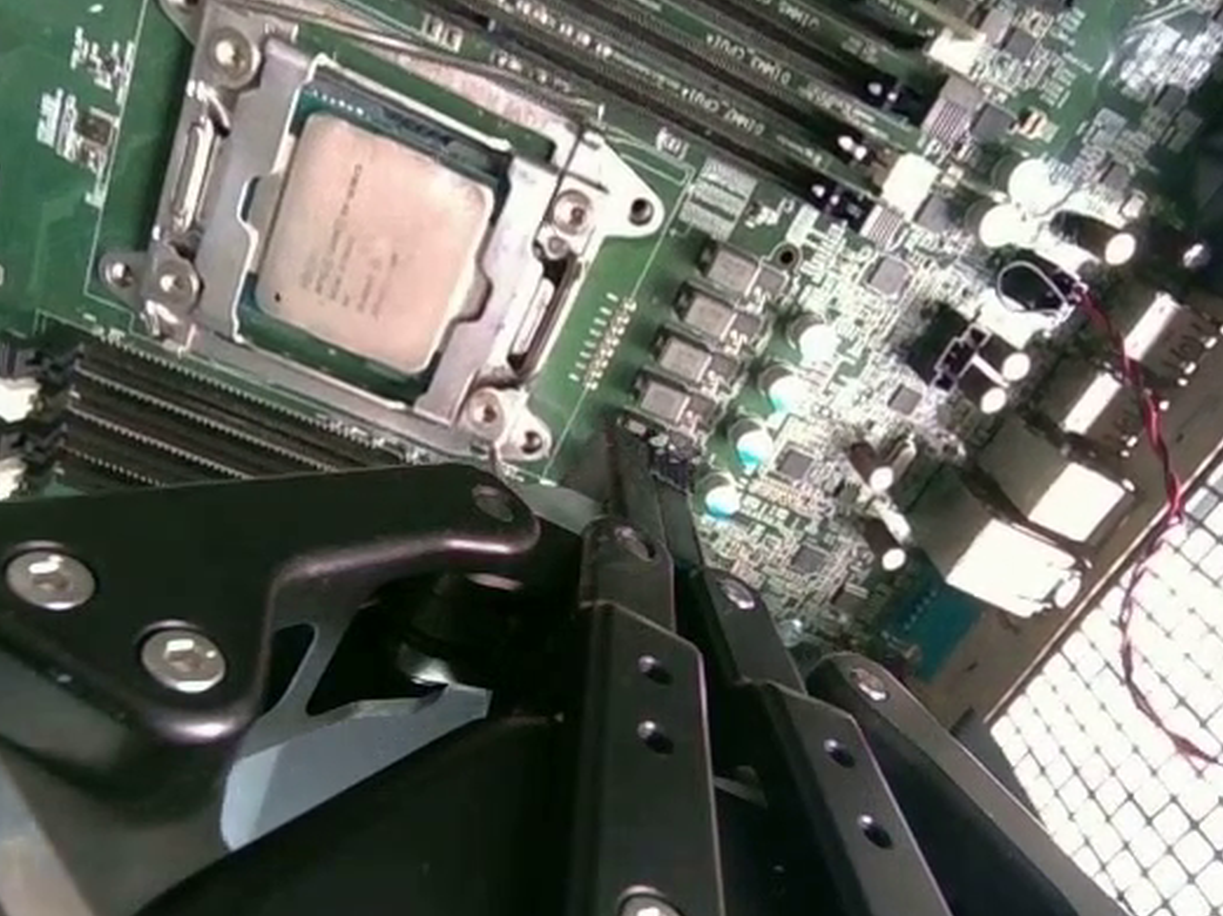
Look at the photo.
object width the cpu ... 3.9 centimetres
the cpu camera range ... 18.4 centimetres
